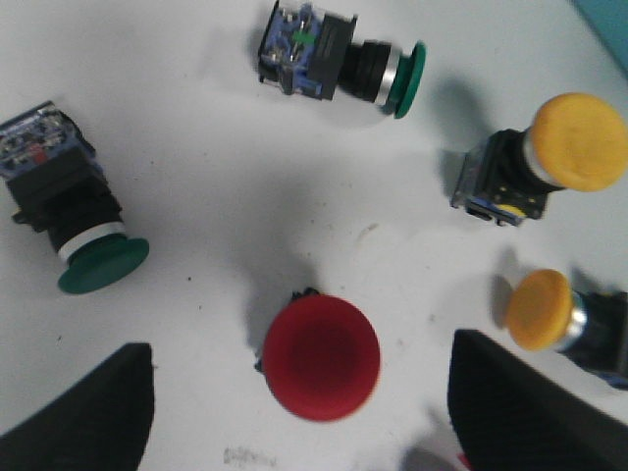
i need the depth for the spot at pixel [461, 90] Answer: 26.8 centimeters
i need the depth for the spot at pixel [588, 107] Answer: 18.4 centimeters
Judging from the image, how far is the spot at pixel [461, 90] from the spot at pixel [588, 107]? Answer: 9.2 centimeters
